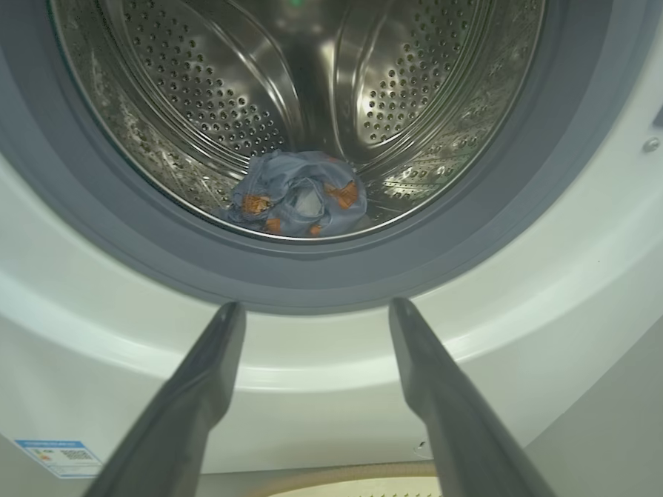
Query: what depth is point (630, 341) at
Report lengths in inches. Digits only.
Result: 11.3
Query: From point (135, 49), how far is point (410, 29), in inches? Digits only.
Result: 12.5
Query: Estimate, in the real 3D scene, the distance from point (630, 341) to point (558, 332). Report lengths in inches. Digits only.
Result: 2.9
